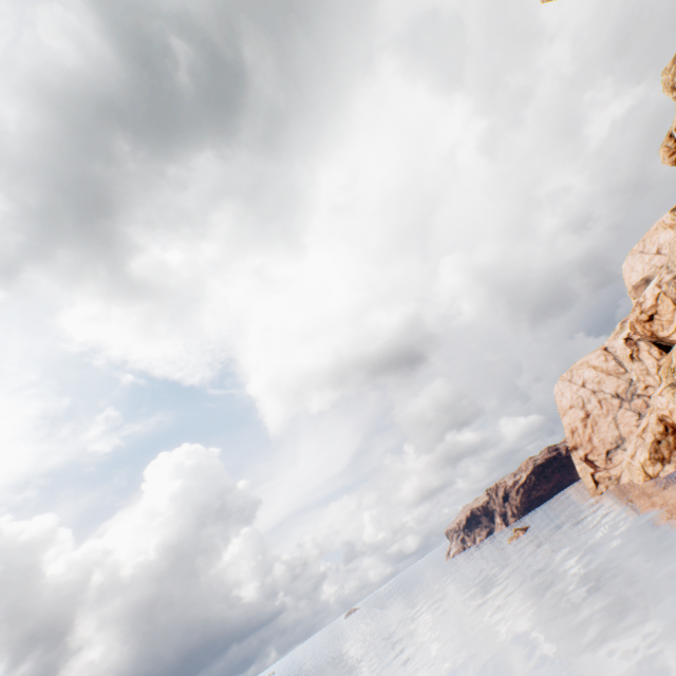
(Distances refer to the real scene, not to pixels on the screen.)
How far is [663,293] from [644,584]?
57140 mm

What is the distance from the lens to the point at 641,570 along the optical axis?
34.2 metres

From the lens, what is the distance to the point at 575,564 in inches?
1902

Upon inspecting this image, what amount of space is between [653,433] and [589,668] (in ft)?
184

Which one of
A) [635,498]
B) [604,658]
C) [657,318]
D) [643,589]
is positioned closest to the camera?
[604,658]

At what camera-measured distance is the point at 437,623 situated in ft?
223

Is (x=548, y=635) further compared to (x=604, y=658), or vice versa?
(x=548, y=635)

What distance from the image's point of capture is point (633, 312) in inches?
2756

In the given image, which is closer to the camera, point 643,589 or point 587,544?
point 643,589

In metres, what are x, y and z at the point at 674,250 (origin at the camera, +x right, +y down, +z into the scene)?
(64.20, -16.63, 64.50)

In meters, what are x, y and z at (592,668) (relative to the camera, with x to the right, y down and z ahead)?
(19.20, 24.95, 25.55)

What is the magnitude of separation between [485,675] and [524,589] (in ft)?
72.9

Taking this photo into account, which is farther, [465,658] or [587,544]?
[587,544]

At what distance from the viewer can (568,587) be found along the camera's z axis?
4212cm

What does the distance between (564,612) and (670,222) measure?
87.9 meters

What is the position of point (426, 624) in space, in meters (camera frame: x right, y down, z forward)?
(19.20, 62.41, 73.56)

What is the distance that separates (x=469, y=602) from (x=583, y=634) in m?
44.7

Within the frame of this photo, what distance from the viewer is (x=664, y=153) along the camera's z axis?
40.4 meters

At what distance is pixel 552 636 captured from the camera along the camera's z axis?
3369 cm

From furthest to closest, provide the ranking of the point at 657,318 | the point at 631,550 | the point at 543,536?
the point at 543,536 → the point at 657,318 → the point at 631,550

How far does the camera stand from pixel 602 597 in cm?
3444

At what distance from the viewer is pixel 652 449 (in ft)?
208

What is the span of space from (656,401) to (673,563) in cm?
4669
